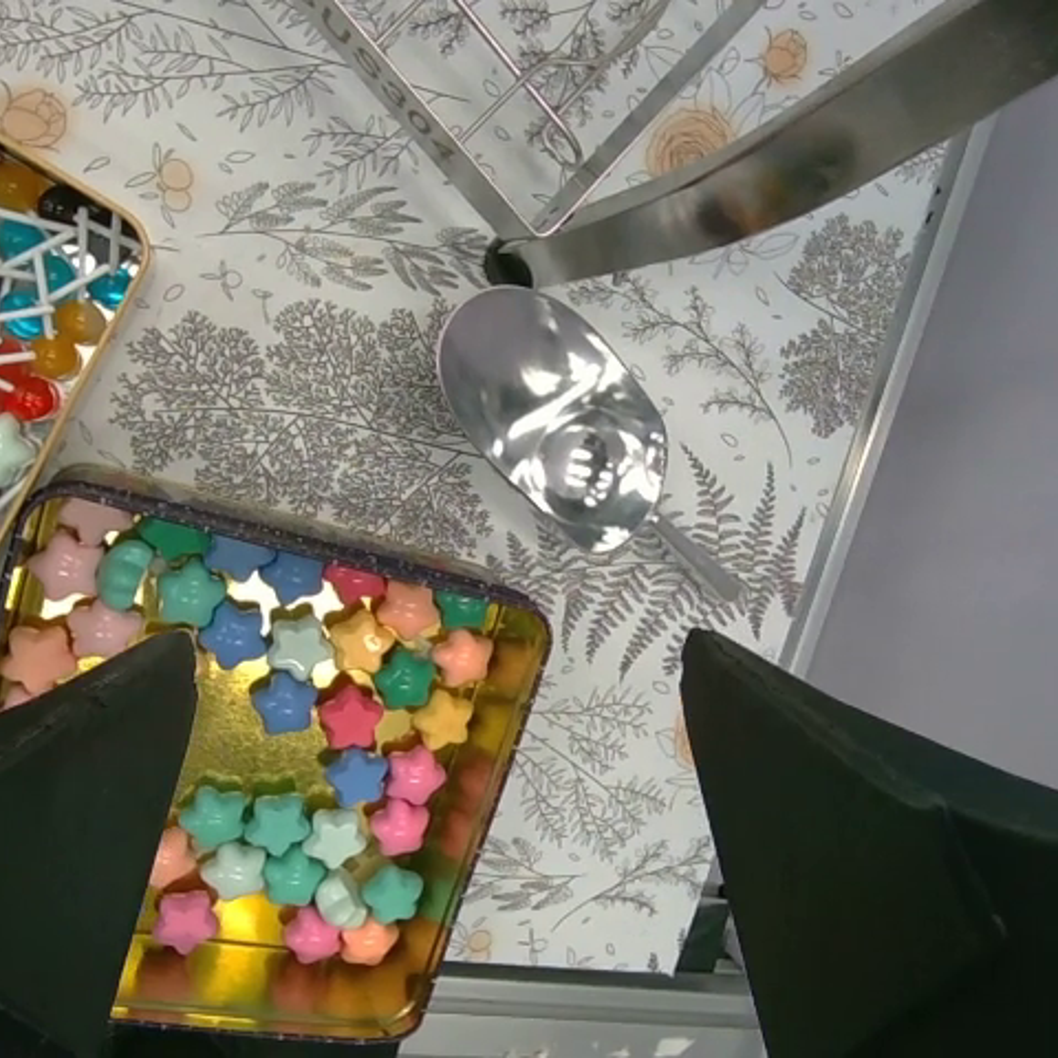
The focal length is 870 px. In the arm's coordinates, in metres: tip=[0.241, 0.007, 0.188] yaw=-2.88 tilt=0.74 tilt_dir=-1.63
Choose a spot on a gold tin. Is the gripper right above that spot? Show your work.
Gold tin: at (241, 981)
Spot straight below the gripper: (310, 506)
Error right in the picture: about -0.033 m
Error up in the picture: about -0.184 m
Picture right, in the arm's axes = (cos(yaw), sin(yaw)) = (cos(-2.88), sin(-2.88)) = (-0.966, -0.259)
Picture up, in the arm's axes = (-sin(yaw), cos(yaw)) = (0.259, -0.966)
Move = error right * picture right + error up * picture up = -0.033 * (-0.966, -0.259) + (-0.184) * (0.259, -0.966) = (-0.016, 0.186) m
Goal = tip + move = (0.241, 0.007) + (-0.016, 0.186) = (0.225, 0.193) m
Distance to move = sqrt((-0.016)^2 + 0.186^2) = 0.187 m
Lined up (within 0.02 m)? 0.187 >= 0.02, so no
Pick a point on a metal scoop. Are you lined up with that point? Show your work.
Metal scoop: at (541, 395)
Spot straight below the gripper: (310, 506)
Error right in the picture: about 0.069 m
Error up in the picture: about 0.042 m
Picture right, in the arm's axes = (cos(yaw), sin(yaw)) = (cos(-2.88), sin(-2.88)) = (-0.966, -0.259)
Picture up, in the arm's axes = (-sin(yaw), cos(yaw)) = (0.259, -0.966)
Move = error right * picture right + error up * picture up = 0.069 * (-0.966, -0.259) + 0.042 * (0.259, -0.966) = (-0.056, -0.058) m
Goal = tip + move = (0.241, 0.007) + (-0.056, -0.058) = (0.185, -0.051) m
Distance to move = sqrt((-0.056)^2 + (-0.058)^2) = 0.081 m
Lined up (within 0.02 m)? 0.081 >= 0.02, so no
